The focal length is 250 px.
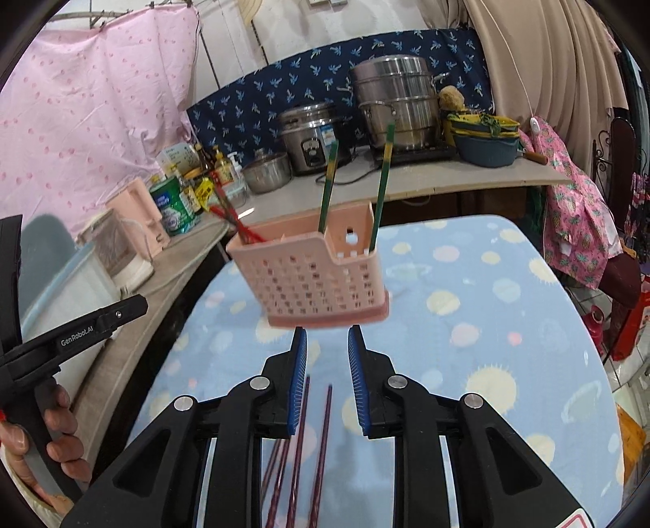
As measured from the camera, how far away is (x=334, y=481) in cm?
18.4

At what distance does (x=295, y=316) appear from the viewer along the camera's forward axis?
354 mm

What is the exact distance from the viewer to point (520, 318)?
0.830 ft

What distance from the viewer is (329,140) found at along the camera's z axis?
31.65 inches

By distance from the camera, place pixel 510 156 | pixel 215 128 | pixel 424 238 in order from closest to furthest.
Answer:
pixel 424 238
pixel 510 156
pixel 215 128

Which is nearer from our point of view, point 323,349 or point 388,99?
point 323,349

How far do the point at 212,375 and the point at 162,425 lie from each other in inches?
12.91

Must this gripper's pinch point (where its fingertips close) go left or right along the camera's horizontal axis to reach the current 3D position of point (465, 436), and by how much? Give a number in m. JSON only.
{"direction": "right", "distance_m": 0.039}

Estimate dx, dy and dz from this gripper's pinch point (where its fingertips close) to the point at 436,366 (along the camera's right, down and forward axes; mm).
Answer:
(124, 70, 124)

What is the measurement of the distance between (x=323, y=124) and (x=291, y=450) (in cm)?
89.5

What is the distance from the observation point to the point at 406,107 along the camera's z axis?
605mm

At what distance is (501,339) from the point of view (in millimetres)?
244

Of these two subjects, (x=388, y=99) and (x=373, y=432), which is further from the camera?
(x=388, y=99)

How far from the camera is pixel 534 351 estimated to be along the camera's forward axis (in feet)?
0.695

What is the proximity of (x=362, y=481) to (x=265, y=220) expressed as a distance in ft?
2.058

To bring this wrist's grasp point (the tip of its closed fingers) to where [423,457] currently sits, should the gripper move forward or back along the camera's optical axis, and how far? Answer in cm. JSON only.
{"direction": "back", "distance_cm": 8.4}

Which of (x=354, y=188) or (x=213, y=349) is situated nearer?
(x=213, y=349)

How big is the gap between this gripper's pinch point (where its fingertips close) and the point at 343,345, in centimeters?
19.9

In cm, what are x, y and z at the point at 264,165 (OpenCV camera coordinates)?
(-21.8, -37.6, 81.1)

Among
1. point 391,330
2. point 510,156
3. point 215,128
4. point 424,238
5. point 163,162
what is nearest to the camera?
point 391,330

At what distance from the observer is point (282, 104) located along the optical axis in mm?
947

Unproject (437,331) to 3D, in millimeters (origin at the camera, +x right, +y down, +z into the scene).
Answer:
(140, 73, 290)

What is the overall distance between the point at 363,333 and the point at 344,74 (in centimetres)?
105.7

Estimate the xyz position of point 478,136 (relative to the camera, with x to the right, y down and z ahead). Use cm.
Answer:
(42.6, -38.3, 53.7)

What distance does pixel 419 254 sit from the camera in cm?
41.9

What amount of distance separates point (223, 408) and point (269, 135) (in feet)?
4.094

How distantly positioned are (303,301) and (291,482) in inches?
8.94
